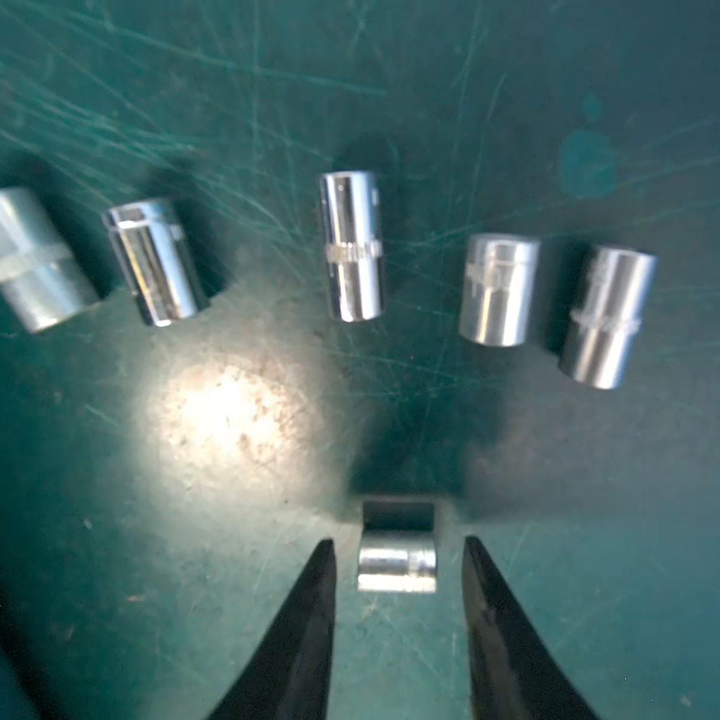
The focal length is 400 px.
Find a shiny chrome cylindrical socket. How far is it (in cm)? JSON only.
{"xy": [501, 256], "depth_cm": 7.3}
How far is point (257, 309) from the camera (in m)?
0.09
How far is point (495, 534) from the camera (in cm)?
10.6
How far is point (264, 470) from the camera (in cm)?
10.0
